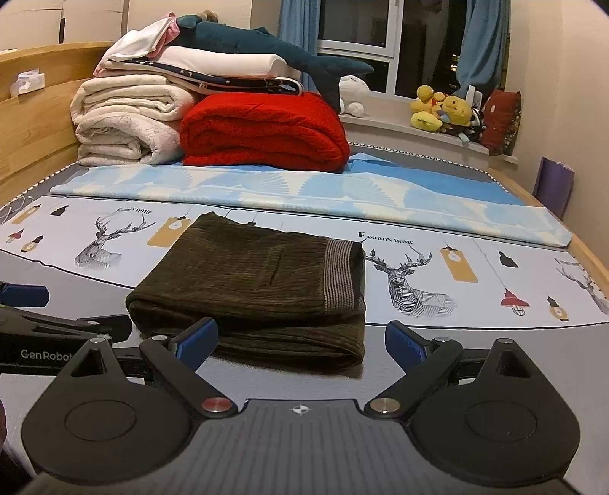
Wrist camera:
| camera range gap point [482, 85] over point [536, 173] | 13.4 in. |
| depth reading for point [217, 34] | 33.0 in. |
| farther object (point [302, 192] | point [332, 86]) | Point [332, 86]. |
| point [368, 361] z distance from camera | 13.4 in. |
